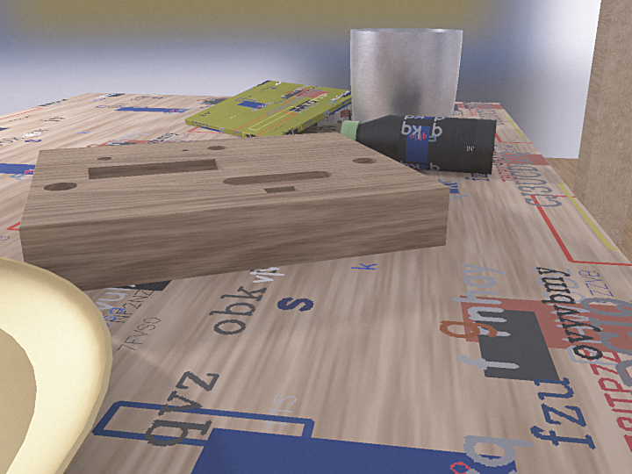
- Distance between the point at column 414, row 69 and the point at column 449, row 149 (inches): 4.7
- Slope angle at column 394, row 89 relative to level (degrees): 87
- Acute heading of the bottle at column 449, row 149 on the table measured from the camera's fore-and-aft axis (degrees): 74
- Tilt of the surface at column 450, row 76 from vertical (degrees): 3
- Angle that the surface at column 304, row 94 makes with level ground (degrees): 16
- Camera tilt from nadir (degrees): 70
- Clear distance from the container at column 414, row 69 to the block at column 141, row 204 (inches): 4.5
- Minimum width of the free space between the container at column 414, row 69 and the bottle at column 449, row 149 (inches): 2.1
